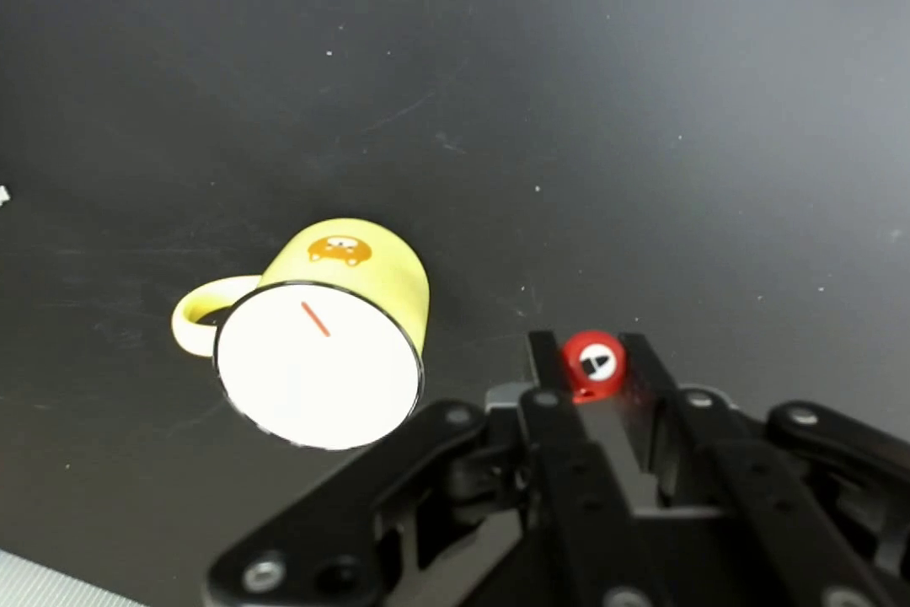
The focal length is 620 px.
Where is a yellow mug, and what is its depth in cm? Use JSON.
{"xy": [313, 346], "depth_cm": 27.4}
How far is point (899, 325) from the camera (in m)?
0.359
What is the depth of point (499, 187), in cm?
32.5
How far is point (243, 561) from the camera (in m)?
0.084
